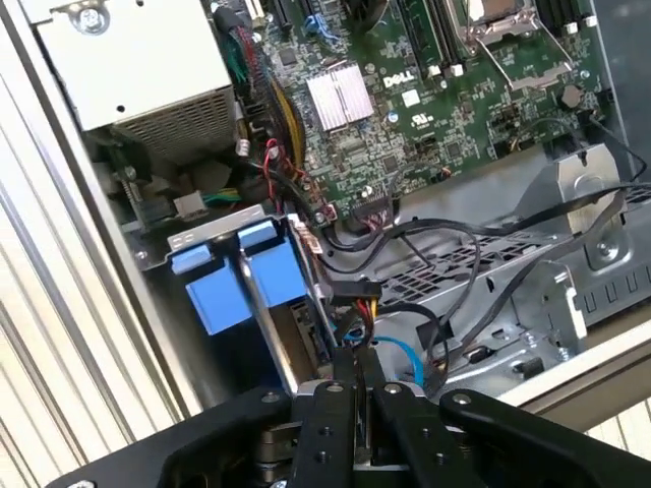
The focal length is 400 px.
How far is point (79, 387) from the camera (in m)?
0.333
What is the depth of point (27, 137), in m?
0.309
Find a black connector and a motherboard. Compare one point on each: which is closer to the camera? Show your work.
Black connector: pixel (347, 292), depth ≈ 19.1 cm
Motherboard: pixel (449, 85), depth ≈ 34.2 cm
Comparison: 19.1 < 34.2
Closer: black connector
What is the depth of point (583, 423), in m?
0.212
